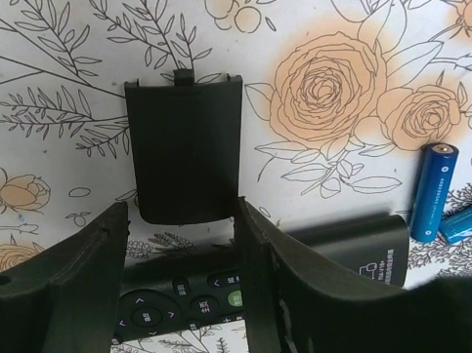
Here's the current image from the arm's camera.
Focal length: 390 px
The distance separating the black remote control at (191, 293) from the fingertips is 38 millimetres.
Distance from the fingertips to the purple-blue battery at (441, 156): 98 millimetres.
